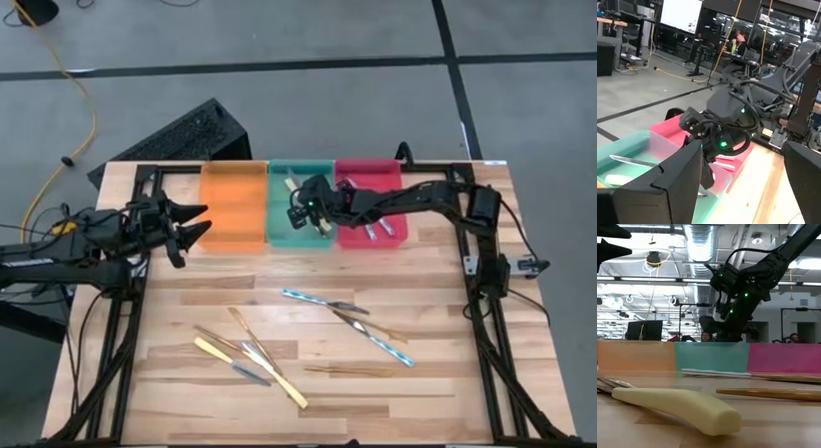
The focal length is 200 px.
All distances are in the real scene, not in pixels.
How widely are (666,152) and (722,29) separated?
3920 mm

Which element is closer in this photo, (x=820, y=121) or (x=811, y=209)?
(x=811, y=209)

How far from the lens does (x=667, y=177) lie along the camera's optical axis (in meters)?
0.067

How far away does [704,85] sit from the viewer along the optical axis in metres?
4.141

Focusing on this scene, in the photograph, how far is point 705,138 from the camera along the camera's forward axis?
367 mm

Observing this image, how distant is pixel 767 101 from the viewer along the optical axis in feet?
1.183

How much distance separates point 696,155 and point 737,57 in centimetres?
383.2

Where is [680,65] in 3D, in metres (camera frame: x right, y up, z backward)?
(-0.703, 1.158, -5.053)

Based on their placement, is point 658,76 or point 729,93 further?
point 658,76

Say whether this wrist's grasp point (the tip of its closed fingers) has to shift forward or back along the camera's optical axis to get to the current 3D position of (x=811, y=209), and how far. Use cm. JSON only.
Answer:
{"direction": "back", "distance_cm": 3.2}

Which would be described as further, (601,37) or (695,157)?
(601,37)

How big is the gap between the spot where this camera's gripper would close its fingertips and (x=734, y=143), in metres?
0.260

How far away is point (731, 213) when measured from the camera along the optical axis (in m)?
0.423

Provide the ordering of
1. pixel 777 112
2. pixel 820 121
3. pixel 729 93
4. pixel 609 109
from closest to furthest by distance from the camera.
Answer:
pixel 729 93
pixel 777 112
pixel 820 121
pixel 609 109

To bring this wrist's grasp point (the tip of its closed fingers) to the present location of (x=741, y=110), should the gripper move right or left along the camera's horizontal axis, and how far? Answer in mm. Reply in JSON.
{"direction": "right", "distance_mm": 33}

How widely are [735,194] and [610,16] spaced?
3.596 metres

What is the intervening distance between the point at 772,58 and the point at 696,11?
83.22 inches

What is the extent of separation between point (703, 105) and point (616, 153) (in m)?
2.710

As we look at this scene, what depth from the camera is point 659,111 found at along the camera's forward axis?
2.592 meters

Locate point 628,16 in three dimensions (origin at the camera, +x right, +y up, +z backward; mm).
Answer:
(-1331, 1587, -3453)

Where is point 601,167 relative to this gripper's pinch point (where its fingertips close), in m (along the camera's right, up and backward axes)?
(-0.235, -0.091, -0.313)

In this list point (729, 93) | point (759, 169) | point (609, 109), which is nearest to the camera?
point (729, 93)

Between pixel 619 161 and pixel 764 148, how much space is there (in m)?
0.481

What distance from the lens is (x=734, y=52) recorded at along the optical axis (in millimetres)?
3800

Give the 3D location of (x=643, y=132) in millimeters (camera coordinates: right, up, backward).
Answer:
(-159, -51, -505)

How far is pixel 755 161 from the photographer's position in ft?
2.076

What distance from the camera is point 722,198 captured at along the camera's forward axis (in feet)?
1.501
